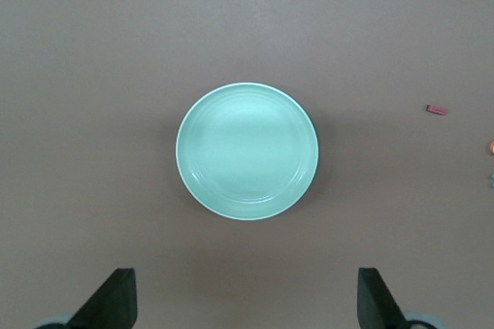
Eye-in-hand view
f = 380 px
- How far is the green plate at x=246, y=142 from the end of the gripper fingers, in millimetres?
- ~376 mm
